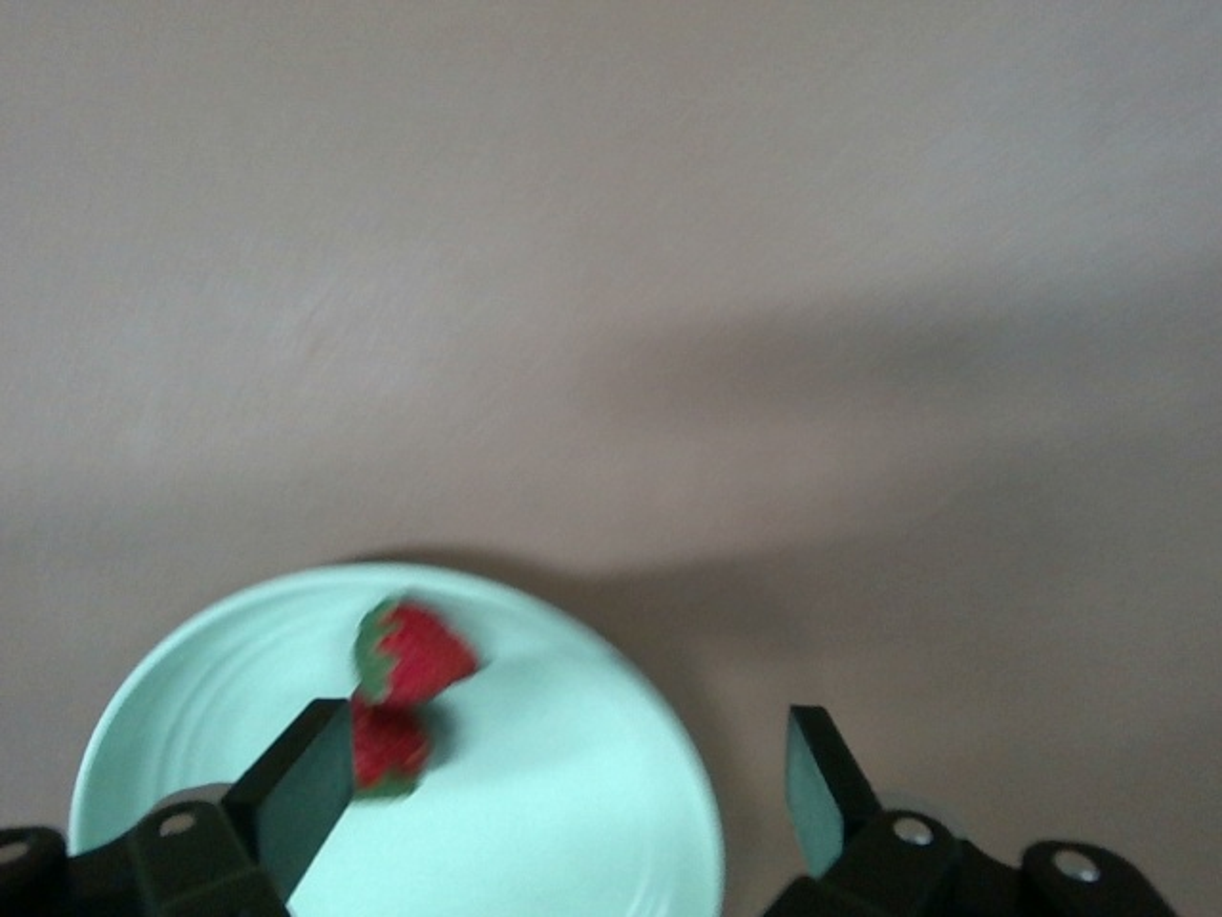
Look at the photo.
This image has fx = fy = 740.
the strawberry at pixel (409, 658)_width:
2.8 centimetres
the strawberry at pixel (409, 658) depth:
21.1 centimetres
